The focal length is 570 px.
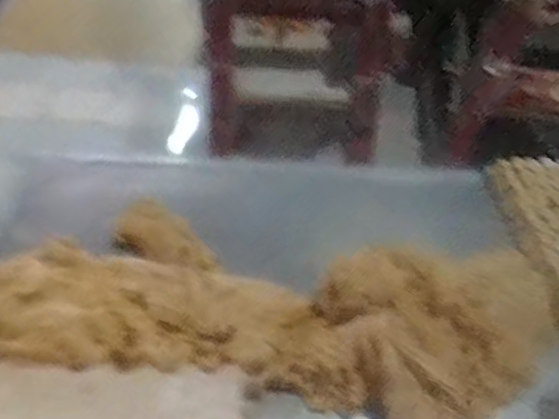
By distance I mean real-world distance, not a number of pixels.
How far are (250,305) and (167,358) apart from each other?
0.472ft

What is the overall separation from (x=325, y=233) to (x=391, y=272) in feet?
1.910

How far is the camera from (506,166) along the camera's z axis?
115.6 cm

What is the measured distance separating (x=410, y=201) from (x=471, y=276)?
14.66 inches

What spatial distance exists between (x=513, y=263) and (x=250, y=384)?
472 millimetres

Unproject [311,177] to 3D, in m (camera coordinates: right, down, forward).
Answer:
(0.076, -0.074, 1.359)

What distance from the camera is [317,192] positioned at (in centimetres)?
136.4

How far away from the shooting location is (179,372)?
0.775m

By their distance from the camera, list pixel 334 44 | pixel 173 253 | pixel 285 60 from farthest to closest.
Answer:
1. pixel 285 60
2. pixel 334 44
3. pixel 173 253

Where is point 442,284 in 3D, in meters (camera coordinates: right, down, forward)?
(0.241, 0.111, 0.858)

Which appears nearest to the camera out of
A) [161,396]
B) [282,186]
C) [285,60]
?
[161,396]

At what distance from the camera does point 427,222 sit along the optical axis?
118.0 cm

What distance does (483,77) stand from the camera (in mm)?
2295

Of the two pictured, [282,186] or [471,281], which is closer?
[471,281]

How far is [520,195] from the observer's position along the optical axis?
1.124 meters

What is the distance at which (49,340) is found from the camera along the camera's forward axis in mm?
775

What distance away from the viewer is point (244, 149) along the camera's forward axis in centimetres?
248.1

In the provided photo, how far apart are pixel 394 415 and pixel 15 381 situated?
20.10 inches

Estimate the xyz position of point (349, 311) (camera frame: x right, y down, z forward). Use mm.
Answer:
(105, 153, 861)

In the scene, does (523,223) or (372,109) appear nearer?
(523,223)

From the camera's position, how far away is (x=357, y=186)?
128.9 centimetres

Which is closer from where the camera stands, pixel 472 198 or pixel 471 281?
pixel 471 281

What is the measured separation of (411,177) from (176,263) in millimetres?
535
